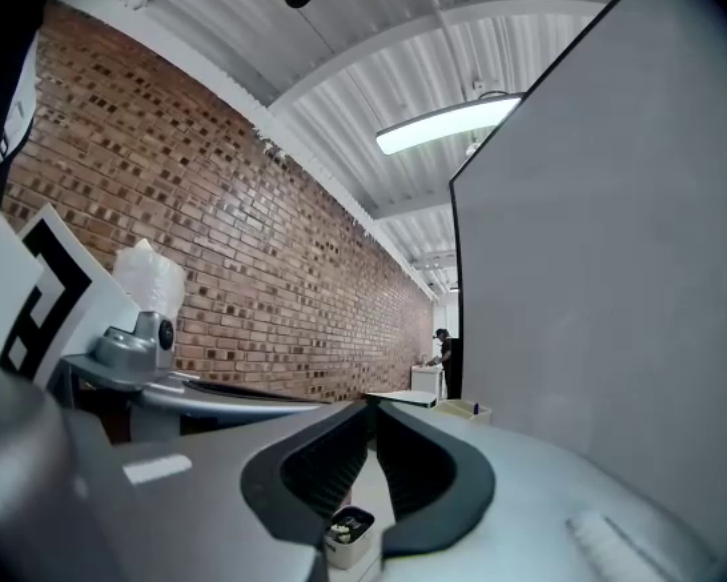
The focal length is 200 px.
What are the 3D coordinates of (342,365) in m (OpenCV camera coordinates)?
(-0.200, 0.701, 1.812)

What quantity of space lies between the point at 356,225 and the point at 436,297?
3.09 meters

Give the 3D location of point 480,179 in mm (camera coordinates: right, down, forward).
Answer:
(345, -344, 512)

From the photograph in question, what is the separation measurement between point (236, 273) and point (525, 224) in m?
1.29

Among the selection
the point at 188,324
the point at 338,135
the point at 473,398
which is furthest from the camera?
the point at 338,135

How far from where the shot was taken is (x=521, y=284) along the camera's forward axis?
35.1 centimetres

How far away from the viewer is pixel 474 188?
1.761 feet

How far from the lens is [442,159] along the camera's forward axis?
1.88 meters

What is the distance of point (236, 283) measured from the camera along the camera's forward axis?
105.4cm

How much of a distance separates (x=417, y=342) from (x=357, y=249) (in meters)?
2.48

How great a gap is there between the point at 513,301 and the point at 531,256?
0.10m

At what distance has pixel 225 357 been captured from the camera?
37.39 inches

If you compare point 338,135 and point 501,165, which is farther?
point 338,135

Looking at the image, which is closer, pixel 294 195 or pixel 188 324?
pixel 188 324

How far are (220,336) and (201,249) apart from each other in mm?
463

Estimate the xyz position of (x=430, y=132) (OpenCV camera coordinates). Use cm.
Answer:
(44.9, -111.2, 116.1)

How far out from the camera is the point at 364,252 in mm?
2334

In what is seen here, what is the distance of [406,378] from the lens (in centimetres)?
316.3

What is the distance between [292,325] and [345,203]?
140.4cm

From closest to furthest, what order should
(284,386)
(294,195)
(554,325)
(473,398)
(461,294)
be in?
1. (554,325)
2. (473,398)
3. (461,294)
4. (284,386)
5. (294,195)

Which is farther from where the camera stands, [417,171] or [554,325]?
[417,171]

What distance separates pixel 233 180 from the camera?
1.04 m

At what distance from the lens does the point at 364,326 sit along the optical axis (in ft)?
7.21
